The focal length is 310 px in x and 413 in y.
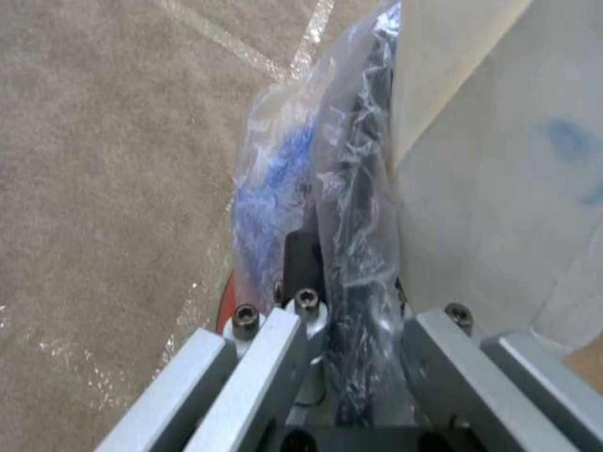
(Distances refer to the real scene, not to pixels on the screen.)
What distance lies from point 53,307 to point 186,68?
1.305ft

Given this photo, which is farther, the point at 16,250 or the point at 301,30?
the point at 301,30

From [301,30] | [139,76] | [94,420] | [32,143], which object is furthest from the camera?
[301,30]

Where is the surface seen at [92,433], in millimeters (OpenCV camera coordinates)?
(-243, 183, 354)

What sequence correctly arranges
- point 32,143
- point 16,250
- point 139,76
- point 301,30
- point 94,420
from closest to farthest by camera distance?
point 94,420, point 16,250, point 32,143, point 139,76, point 301,30

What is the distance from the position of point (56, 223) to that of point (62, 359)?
0.493ft

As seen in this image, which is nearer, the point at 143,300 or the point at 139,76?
the point at 143,300

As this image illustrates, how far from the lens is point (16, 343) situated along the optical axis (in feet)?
1.219

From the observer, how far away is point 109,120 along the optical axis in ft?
1.717

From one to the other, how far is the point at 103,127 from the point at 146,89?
0.097 m

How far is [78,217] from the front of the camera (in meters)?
0.450

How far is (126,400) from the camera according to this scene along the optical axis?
37.8 centimetres

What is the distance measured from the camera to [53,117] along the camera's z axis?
0.497 metres

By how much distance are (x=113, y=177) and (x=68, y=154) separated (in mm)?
73

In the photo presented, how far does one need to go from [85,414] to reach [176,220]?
0.736 ft

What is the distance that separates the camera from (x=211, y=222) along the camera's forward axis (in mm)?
507

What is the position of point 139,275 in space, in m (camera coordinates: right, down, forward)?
(-0.235, 0.056, 0.445)

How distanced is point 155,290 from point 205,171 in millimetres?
176

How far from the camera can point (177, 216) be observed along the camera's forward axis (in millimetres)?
495

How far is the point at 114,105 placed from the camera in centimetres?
53.7

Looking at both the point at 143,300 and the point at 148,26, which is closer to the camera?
the point at 143,300

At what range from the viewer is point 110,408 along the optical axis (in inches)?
14.57

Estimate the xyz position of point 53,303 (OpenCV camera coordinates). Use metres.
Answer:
(-0.325, 0.078, 0.400)
